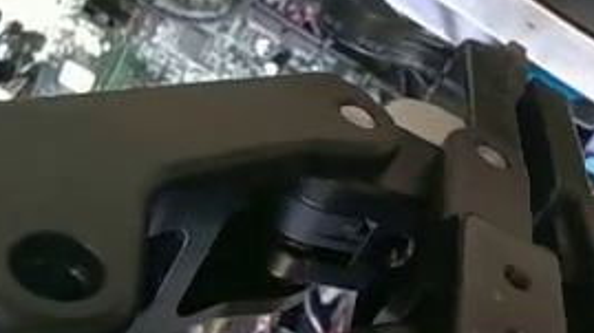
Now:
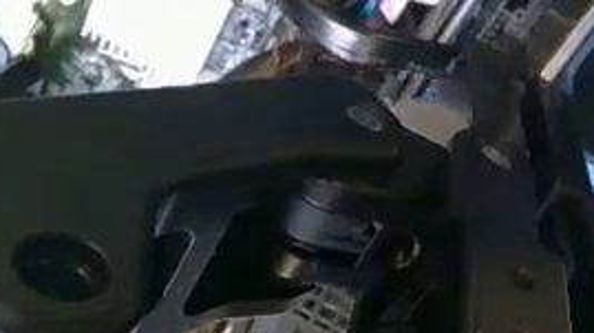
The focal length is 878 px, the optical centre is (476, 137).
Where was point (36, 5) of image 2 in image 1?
hidden
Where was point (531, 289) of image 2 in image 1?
on the gripper
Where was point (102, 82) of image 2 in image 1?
hidden
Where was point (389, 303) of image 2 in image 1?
on the gripper
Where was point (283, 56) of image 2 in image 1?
hidden
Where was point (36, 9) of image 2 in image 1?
hidden
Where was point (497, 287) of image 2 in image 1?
on the gripper
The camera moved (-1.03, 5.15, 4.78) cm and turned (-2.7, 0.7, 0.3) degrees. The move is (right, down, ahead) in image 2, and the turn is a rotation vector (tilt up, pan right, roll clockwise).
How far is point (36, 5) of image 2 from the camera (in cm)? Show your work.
Match in image 1: hidden, so can't triangulate
Depth by eye ≈ 33.7 cm
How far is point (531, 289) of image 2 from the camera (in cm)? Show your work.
Match in image 1: it moves with the camera, so can't triangulate
Depth by eye ≈ 9.6 cm
